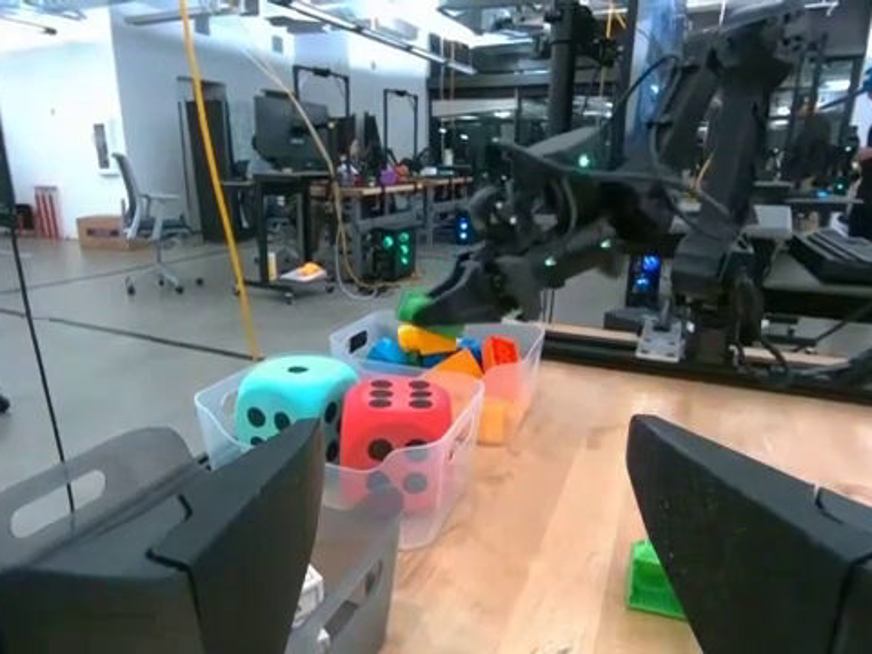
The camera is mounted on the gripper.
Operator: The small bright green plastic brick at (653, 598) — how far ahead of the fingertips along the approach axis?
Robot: Estimated 18 cm.
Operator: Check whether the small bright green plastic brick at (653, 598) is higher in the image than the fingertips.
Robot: No.
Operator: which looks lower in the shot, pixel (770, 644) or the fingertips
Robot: In the shot, pixel (770, 644) appears lower than the fingertips.
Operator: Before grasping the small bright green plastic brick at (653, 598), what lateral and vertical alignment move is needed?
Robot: That's 13 cm to the right and 21 cm down.
